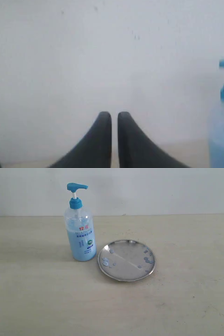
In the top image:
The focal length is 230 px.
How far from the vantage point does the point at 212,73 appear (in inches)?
25.24

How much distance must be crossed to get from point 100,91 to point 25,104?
0.714 feet

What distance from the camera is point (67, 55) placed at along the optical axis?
62.3 cm

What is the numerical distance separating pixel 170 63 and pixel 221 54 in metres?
0.138

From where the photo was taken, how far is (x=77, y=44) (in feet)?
2.019

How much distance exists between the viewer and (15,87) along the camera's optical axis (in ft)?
2.121

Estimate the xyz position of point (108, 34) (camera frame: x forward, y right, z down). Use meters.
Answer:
(0.609, -0.009, -0.132)

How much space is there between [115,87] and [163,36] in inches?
7.67

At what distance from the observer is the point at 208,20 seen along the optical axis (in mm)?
595

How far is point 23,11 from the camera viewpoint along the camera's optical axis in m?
0.590

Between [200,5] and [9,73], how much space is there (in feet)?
1.776

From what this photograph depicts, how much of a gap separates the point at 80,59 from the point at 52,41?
0.088 m

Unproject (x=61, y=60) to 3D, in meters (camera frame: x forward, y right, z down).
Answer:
(0.627, -0.139, -0.064)

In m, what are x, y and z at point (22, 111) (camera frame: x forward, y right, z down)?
(0.667, -0.258, 0.080)

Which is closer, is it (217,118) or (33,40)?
(217,118)

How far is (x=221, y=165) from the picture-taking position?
1.364 ft

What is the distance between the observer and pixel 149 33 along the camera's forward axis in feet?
1.991

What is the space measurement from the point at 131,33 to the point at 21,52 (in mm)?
301

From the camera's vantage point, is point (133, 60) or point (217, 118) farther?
point (133, 60)

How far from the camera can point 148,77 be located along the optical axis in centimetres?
64.4

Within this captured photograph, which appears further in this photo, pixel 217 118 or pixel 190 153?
pixel 190 153
